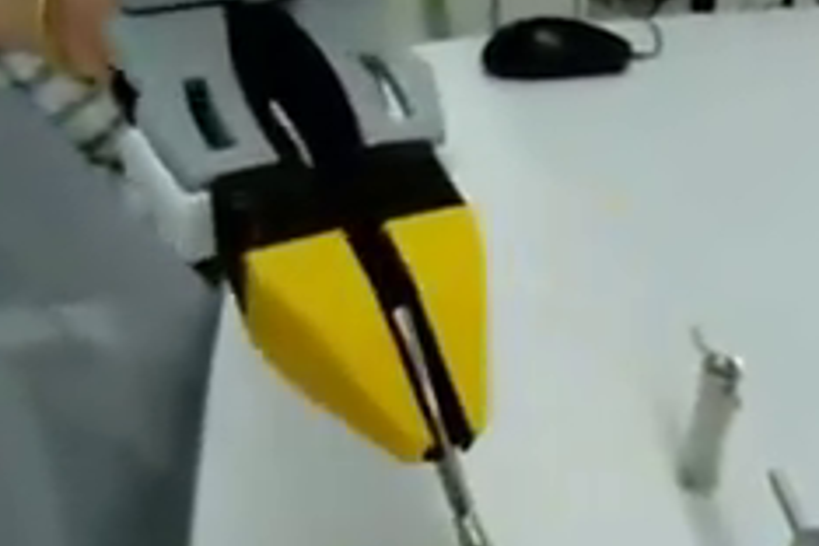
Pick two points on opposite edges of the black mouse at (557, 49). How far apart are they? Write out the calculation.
Physical size ≈ 10.8 cm
Edges: (484, 49), (631, 49)
Size in the image = 631 - 484 = 147 px
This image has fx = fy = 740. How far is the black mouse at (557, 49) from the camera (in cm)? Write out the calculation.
Depth = focal length * physical size / size in the image = 740 * 10.8 / 147 = 54.4 cm
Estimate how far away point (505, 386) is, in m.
0.313
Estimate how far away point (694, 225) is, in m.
0.383
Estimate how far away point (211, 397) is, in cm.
31.9
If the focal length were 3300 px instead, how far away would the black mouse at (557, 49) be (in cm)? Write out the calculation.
Depth = focal length * physical size / size in the image = 3300 * 10.8 / 147 = 242.4 cm
